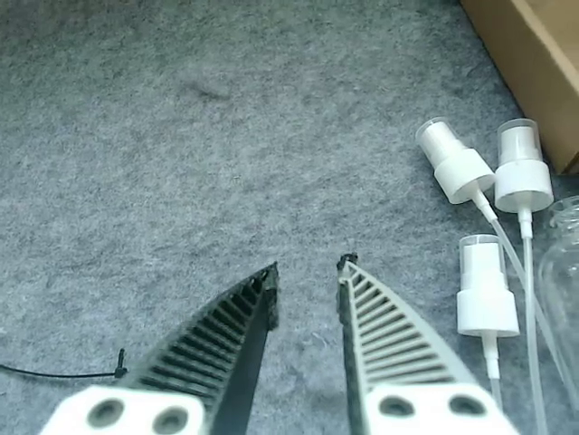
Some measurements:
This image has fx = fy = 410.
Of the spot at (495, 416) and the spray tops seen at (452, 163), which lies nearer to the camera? The spot at (495, 416).
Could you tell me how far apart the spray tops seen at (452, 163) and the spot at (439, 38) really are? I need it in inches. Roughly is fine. ~4 inches.
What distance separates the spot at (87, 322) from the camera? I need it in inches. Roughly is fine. ~9 inches.
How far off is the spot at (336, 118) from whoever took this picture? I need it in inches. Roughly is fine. ~9 inches.
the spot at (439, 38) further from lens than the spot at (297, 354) Yep.
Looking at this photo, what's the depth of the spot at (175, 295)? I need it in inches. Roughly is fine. ~8 inches.
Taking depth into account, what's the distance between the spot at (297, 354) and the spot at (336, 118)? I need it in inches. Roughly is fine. ~5 inches.
